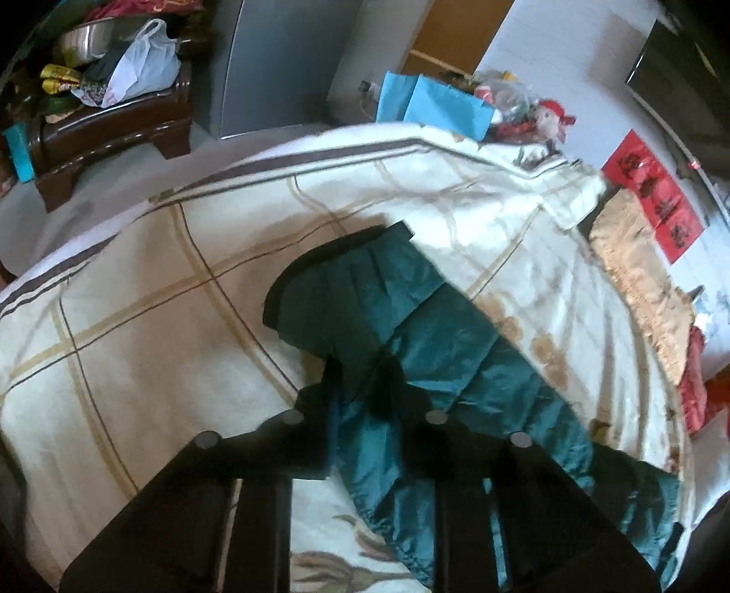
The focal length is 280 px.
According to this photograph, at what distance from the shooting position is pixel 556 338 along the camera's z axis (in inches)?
8.64

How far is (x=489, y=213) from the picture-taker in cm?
26.5

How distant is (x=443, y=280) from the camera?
0.528 feet

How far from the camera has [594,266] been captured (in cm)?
39.9

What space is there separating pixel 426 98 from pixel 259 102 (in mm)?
780

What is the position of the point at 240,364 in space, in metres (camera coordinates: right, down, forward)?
(-0.058, 0.032, 0.123)

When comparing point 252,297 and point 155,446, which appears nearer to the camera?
point 155,446

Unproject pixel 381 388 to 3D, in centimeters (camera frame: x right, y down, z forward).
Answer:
(0.8, 3.7, 11.1)

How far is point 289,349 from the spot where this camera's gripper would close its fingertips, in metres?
0.037

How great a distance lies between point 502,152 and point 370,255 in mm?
568

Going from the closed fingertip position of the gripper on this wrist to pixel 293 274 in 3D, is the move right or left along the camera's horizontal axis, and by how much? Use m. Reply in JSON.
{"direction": "left", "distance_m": 0.033}

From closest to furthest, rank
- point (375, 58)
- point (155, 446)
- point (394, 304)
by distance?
1. point (155, 446)
2. point (394, 304)
3. point (375, 58)

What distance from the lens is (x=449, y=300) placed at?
0.508 ft

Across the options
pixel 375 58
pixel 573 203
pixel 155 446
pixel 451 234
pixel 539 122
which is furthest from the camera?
pixel 375 58

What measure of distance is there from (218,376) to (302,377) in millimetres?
41

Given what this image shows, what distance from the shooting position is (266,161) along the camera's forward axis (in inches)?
7.57

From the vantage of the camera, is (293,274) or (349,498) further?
(293,274)

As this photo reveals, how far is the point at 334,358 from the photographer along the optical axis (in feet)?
0.383

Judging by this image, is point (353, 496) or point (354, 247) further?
point (354, 247)

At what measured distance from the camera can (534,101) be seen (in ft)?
2.302

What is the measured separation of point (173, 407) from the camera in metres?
0.099

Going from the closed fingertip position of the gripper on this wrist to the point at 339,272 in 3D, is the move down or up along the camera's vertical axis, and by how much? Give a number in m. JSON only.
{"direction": "up", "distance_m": 0.048}

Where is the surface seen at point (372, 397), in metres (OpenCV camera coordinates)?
(0.005, 0.041, 0.111)

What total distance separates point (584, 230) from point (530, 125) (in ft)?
1.144

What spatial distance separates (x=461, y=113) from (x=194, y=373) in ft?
2.408

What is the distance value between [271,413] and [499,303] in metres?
0.190

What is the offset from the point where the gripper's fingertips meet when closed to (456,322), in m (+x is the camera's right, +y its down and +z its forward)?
(0.053, -0.021, 0.018)
